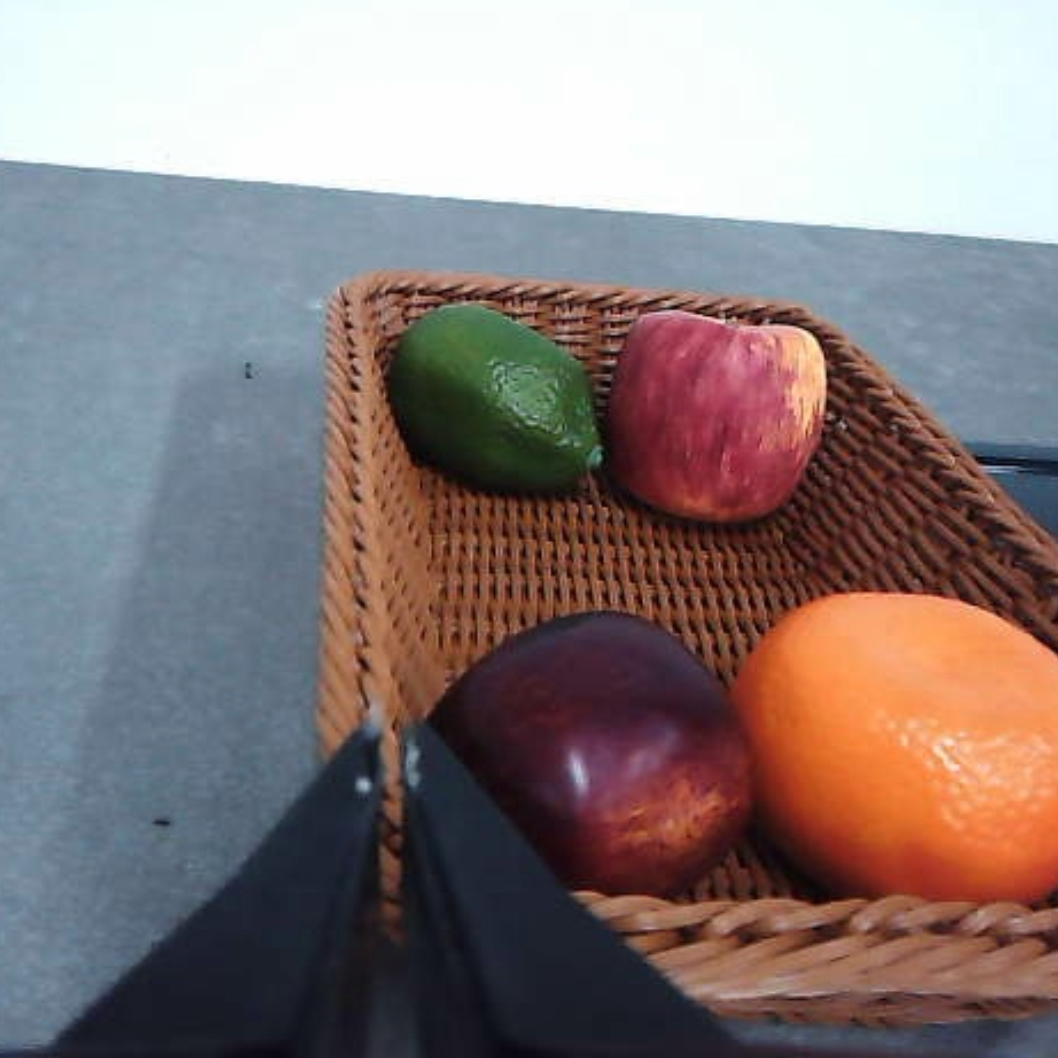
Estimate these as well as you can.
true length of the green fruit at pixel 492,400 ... 8.4 cm
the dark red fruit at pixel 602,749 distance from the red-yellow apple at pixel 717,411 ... 16.6 cm
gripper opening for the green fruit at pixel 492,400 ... 5.8 cm
